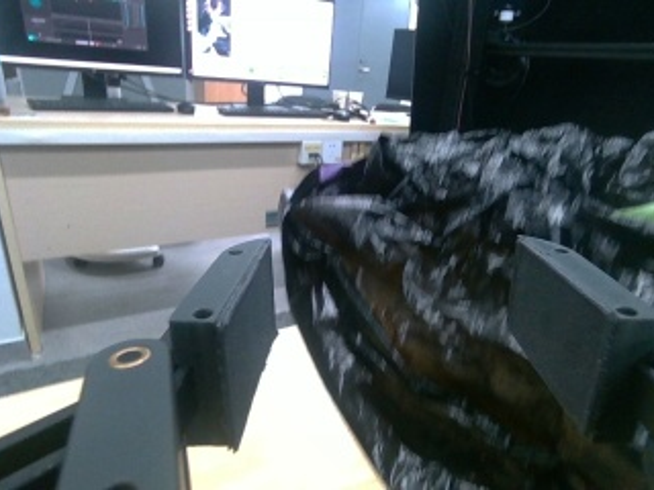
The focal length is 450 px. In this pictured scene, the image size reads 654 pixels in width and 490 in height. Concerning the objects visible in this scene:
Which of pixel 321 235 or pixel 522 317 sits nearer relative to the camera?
pixel 522 317

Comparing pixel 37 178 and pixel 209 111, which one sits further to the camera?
pixel 209 111

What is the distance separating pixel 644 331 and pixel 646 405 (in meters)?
0.01

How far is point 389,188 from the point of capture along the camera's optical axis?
0.19m

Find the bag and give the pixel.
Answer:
(487, 268)

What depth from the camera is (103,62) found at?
5.166 feet

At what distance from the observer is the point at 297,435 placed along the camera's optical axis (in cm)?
43.3

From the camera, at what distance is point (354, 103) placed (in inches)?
80.12

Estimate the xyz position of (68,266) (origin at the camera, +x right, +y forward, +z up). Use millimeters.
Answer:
(-1122, 1978, -93)

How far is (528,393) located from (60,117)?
4.994 feet

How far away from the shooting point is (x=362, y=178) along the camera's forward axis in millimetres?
209

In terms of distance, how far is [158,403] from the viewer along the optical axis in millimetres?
58

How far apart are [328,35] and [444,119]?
67.4cm

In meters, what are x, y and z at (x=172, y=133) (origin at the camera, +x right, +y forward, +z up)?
(-0.469, 1.376, 0.340)

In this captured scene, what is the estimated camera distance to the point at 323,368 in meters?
0.18

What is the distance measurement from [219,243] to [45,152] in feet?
3.62

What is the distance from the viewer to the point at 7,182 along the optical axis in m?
1.25
